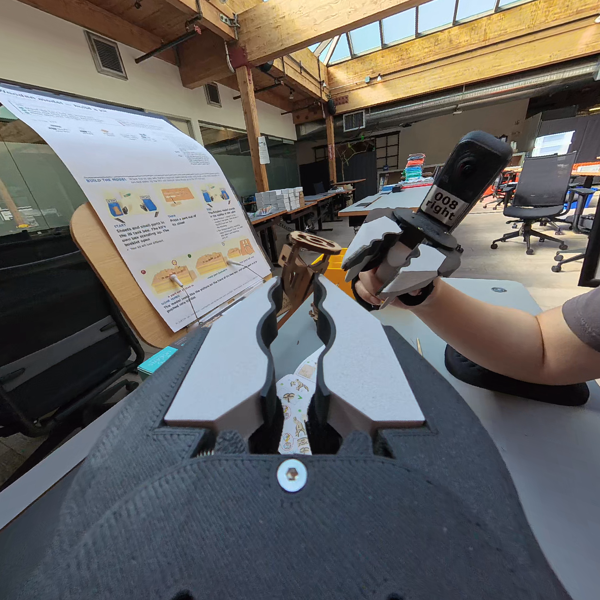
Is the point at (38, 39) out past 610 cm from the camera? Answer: no
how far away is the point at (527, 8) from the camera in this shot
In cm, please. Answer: Close to 453.4 cm.
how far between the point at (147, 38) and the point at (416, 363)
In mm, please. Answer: About 6020 mm.
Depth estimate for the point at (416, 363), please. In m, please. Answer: Looks like 0.079 m.
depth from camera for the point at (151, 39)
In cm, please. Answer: It's 391.8 cm away.
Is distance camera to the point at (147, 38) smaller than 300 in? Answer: yes
